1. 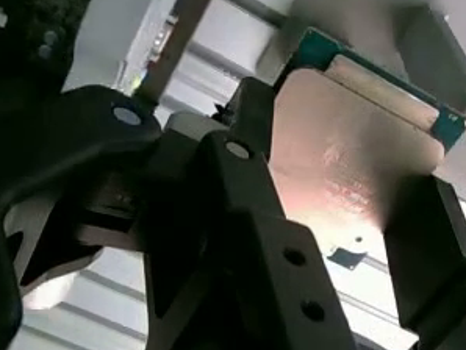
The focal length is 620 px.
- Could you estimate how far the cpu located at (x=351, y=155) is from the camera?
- Roughly 14.2 centimeters.
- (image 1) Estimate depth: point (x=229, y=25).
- Roughly 36.6 centimeters.
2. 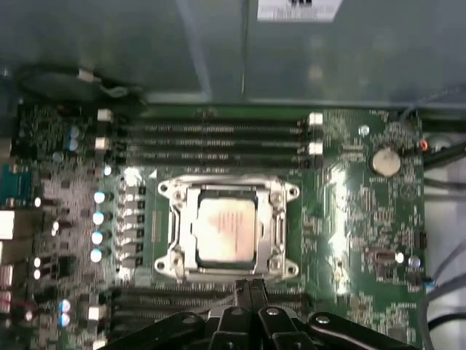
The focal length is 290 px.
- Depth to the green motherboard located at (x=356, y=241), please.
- Roughly 20.7 centimeters.
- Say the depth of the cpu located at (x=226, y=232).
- Roughly 20.1 centimeters.
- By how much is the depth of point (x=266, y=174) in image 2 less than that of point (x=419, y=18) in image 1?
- 13.1 centimeters.
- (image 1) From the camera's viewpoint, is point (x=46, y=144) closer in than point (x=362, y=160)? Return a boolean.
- True
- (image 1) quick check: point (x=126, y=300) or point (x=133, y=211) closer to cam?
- Point (x=133, y=211).
